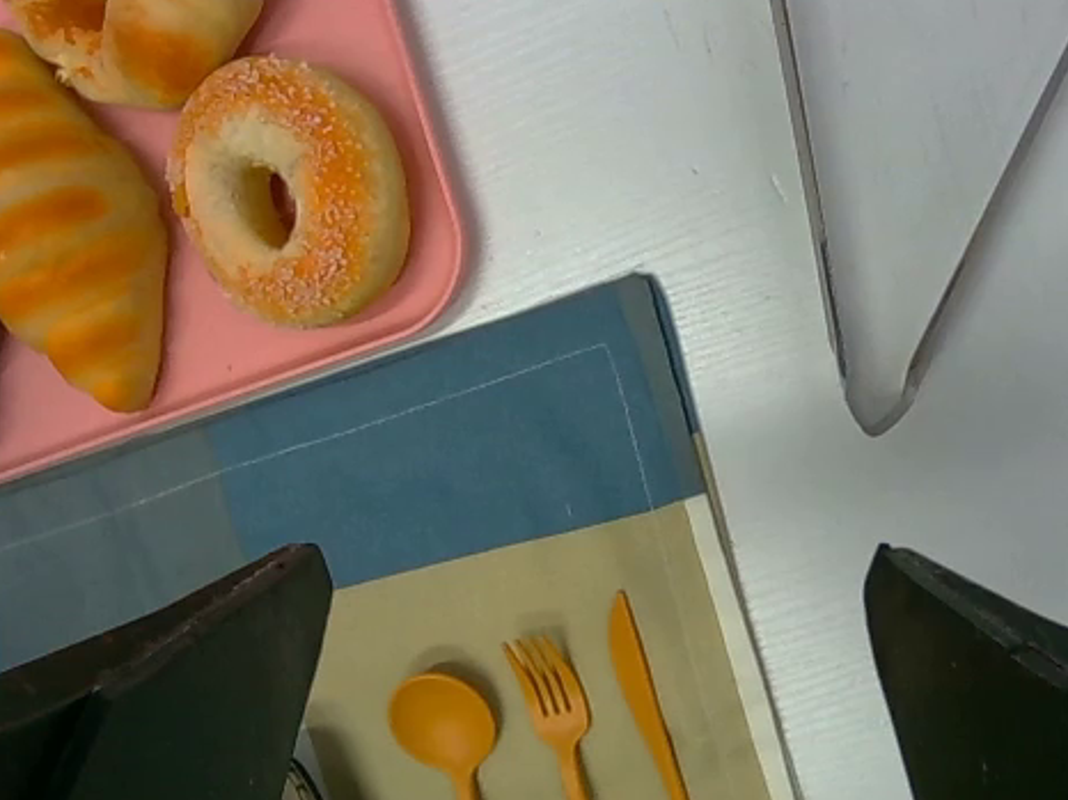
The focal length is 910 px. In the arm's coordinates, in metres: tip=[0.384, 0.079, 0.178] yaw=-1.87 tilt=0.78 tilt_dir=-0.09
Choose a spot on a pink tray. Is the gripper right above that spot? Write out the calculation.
Pink tray: at (331, 17)
Spot straight below the gripper: (699, 450)
Gap right in the picture ≈ -0.135 m
Gap up in the picture ≈ 0.158 m
Picture right, in the arm's axes = (cos(yaw), sin(yaw)) = (cos(-1.87), sin(-1.87)) = (-0.295, -0.956)
Picture up, in the arm's axes = (-sin(yaw), cos(yaw)) = (0.956, -0.295)
Move = gap right × picture right + gap up × picture up = -0.135 × (-0.295, -0.956) + 0.158 × (0.956, -0.295) = (0.191, 0.082) m
Target = tip + move = (0.384, 0.079) + (0.191, 0.082) = (0.575, 0.161) m
Length of the move = √(0.191² + 0.082²) = 0.208 m
Lined up (within 0.02 m)? 0.208 ≥ 0.02, so no
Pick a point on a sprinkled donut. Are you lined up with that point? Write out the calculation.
Sprinkled donut: at (269, 120)
Spot straight below the gripper: (699, 450)
Gap right in the picture ≈ -0.141 m
Gap up in the picture ≈ 0.114 m
Picture right, in the arm's axes = (cos(yaw), sin(yaw)) = (cos(-1.87), sin(-1.87)) = (-0.295, -0.956)
Picture up, in the arm's axes = (-sin(yaw), cos(yaw)) = (0.956, -0.295)
Move = gap right × picture right + gap up × picture up = -0.141 × (-0.295, -0.956) + 0.114 × (0.956, -0.295) = (0.151, 0.101) m
Target = tip + move = (0.384, 0.079) + (0.151, 0.101) = (0.535, 0.180) m
Length of the move = √(0.151² + 0.101²) = 0.182 m
Lined up (within 0.02 m)? 0.182 ≥ 0.02, so no
